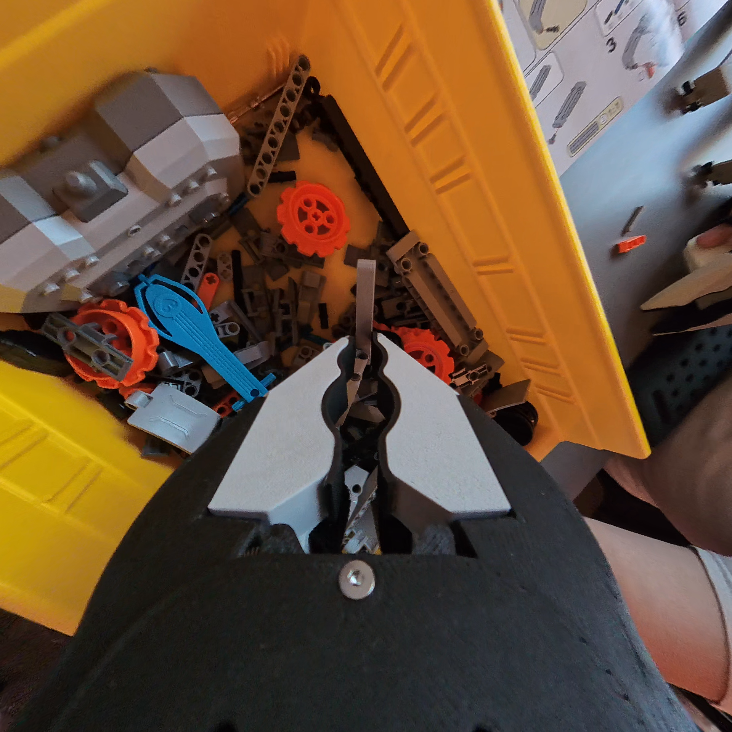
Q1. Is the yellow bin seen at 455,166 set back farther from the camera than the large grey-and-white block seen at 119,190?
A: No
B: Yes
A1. B

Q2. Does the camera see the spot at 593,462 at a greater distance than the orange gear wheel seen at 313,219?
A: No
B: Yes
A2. B

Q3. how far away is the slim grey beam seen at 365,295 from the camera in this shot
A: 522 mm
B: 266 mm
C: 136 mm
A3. C

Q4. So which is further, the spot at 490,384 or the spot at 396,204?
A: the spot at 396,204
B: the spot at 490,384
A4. B

